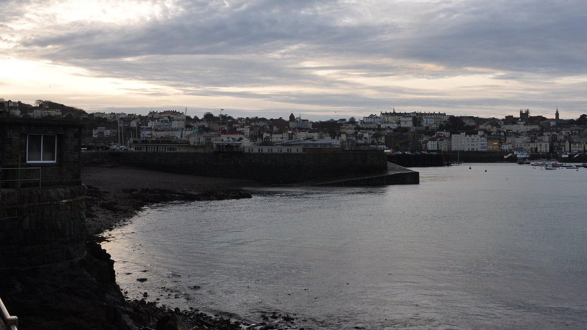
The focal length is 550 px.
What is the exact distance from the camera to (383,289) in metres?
16.3

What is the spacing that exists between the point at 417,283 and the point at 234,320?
6.62 m

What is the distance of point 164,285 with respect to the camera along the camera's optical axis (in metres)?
16.1

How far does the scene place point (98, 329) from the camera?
9.10 m

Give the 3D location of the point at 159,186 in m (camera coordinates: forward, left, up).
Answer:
(47.97, 11.74, -1.86)

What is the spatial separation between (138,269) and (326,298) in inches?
257

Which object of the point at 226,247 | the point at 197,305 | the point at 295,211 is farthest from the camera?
the point at 295,211

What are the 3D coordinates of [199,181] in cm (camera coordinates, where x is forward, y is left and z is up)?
(5492, 941, -163)

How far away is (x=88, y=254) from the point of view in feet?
46.3

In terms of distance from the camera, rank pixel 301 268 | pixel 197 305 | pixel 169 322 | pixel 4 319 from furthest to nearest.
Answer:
pixel 301 268 → pixel 197 305 → pixel 169 322 → pixel 4 319

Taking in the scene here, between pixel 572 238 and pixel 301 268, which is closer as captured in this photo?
pixel 301 268

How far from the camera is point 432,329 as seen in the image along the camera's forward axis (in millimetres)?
12972

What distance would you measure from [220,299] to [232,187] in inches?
1576

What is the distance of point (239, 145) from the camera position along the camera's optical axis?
71691mm

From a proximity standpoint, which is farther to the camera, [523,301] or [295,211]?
[295,211]

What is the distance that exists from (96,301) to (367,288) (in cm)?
857

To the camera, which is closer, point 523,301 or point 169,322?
point 169,322

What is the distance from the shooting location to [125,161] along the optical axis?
62.1 m

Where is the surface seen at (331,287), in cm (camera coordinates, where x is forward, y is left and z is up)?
(1647, -115, -367)

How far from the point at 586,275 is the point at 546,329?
23.4 feet

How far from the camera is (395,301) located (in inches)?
597

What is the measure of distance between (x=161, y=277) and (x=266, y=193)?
32112 millimetres

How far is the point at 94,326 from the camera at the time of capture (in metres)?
9.15
